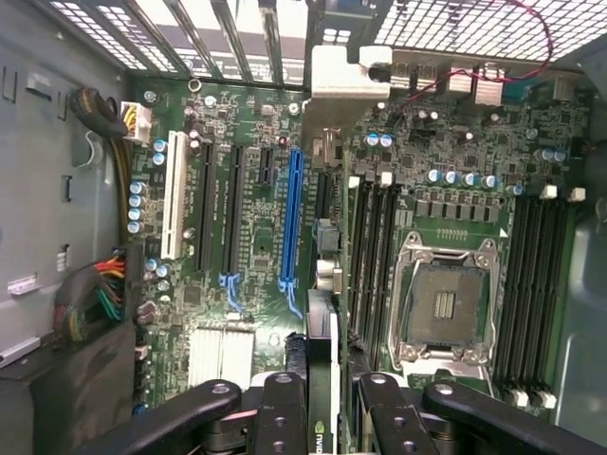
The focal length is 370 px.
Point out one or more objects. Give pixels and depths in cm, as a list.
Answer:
- gpu (321,352): 12.8 cm
- motherboard (262,237): 26.6 cm

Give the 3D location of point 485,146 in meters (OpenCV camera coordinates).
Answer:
(0.130, -0.061, 0.265)

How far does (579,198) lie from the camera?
250 millimetres

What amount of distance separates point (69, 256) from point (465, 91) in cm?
25.8

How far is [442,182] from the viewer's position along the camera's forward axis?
0.869 feet

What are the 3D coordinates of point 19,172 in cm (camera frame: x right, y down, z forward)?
(-12.9, -2.7, 16.8)

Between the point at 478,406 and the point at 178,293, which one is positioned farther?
the point at 178,293

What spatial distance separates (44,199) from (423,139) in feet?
0.769

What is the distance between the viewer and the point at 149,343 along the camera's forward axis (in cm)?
27.0

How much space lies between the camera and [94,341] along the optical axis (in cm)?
20.0

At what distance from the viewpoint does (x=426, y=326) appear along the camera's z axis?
271mm

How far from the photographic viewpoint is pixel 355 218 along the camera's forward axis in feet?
0.863

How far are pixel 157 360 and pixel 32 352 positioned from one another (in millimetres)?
101

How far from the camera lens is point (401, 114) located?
24.3cm

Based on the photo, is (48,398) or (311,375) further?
(48,398)

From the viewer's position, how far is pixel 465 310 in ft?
0.889

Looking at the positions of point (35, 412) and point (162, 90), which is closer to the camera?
point (35, 412)

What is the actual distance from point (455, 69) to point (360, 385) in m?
0.210
